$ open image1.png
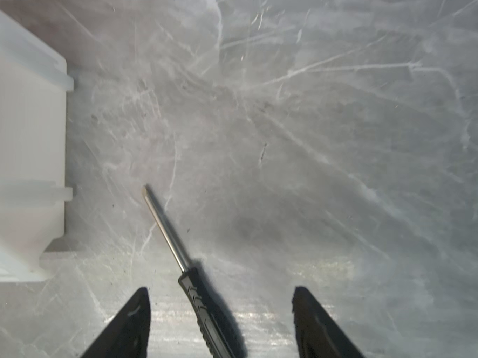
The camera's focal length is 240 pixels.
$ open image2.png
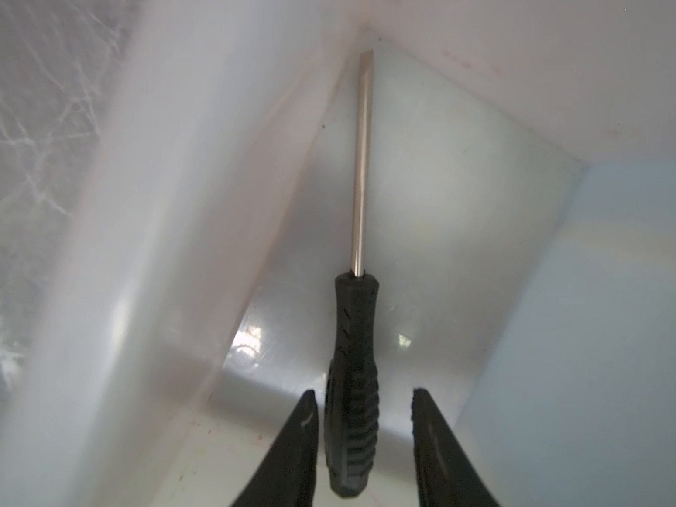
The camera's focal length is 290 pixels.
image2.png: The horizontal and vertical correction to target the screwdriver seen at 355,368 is 0.3 cm left and 0.5 cm up.
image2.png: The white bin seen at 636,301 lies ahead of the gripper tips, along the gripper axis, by 0.5 cm.
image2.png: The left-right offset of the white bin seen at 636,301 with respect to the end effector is 7.8 cm right.
